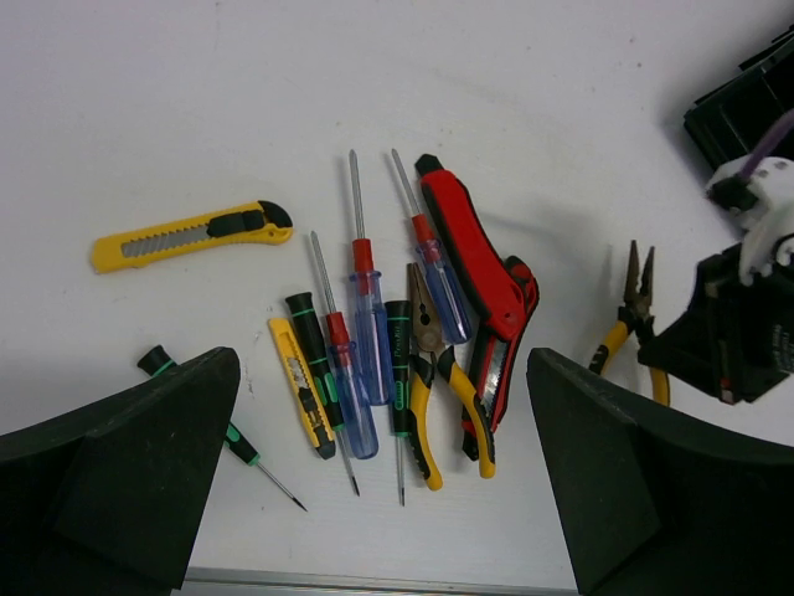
Which horizontal direction in the frame leads the yellow handle at (310, 409) to the black-and-green screwdriver at (155, 363)?
left
left or right: which way should the yellow utility knife at (263, 222) move to be centred horizontally in the shot?
right
In the camera image, is the yellow utility knife at (263, 222) up or down from the black-and-green screwdriver at (155, 363)?
up
Toward the yellow handle at (310, 409) in the image: is the yellow utility knife at (263, 222) moved up or down?
down
Moving forward 10 inches, would the gripper's fingertips go farther than the yellow utility knife at (263, 222)?
Yes
